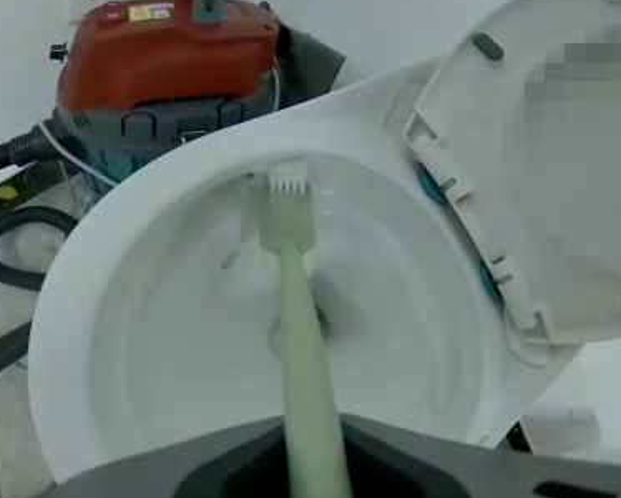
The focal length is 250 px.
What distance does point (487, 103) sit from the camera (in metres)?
0.223

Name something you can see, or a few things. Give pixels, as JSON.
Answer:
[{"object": "toilet brush", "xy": [294, 319]}, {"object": "toilet bowl", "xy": [67, 351]}, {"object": "red vacuum", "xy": [166, 45]}]

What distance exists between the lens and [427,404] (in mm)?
244

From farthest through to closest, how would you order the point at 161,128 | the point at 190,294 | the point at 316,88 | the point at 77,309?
the point at 316,88
the point at 161,128
the point at 190,294
the point at 77,309

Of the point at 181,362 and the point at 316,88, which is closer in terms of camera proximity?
the point at 181,362

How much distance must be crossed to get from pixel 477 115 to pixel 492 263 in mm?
166

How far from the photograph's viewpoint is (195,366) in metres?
0.213

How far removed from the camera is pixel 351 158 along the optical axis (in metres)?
0.257

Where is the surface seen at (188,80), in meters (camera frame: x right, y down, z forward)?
(-0.135, -0.195, 0.250)

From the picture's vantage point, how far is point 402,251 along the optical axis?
316mm

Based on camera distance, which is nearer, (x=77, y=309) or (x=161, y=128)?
(x=77, y=309)

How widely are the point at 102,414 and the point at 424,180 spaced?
1.191 feet

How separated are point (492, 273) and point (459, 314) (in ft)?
0.208

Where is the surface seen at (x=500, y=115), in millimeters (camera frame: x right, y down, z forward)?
(196, -148, 218)

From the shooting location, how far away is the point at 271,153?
21.0 centimetres

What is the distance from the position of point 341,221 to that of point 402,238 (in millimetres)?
81

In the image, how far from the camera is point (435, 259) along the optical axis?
29.2 cm

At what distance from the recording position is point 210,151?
181mm
